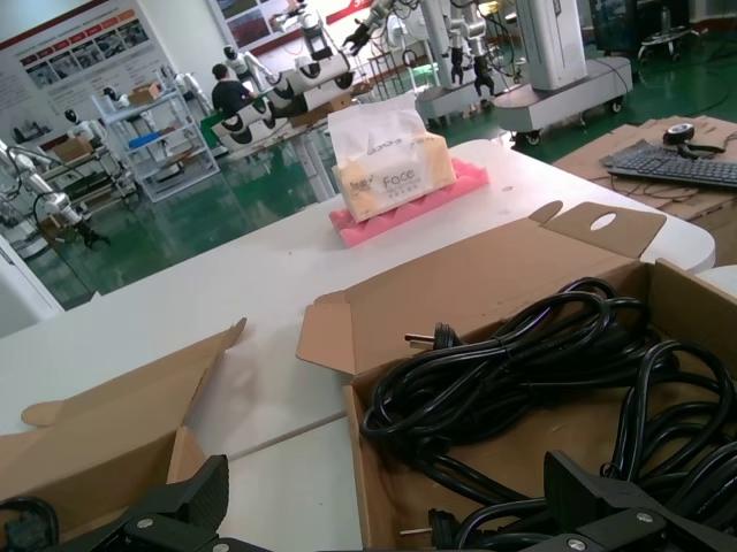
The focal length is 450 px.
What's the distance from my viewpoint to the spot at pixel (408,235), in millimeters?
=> It's roughly 624 millimeters from the lens.
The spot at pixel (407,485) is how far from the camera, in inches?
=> Looks like 11.9 inches.
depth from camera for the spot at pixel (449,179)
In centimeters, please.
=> The spot at pixel (449,179) sits about 64.2 centimeters away.
